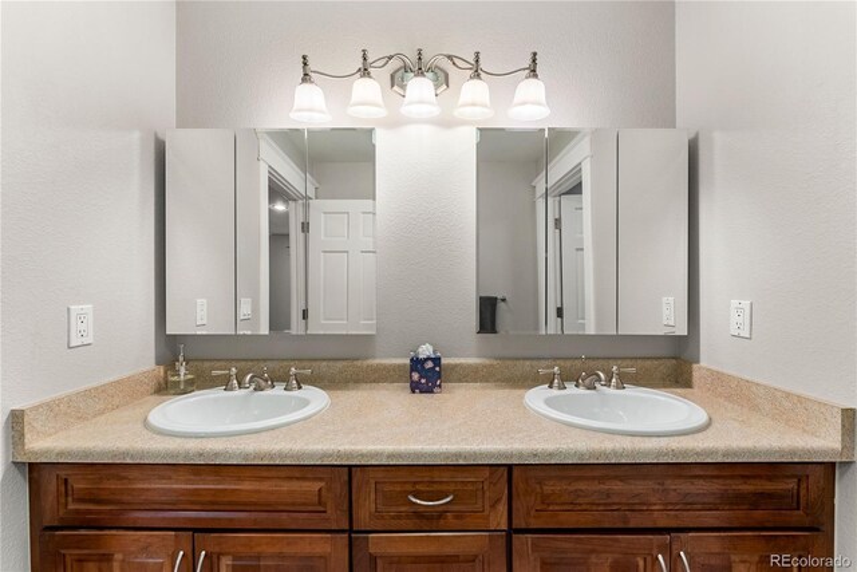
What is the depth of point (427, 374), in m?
1.49
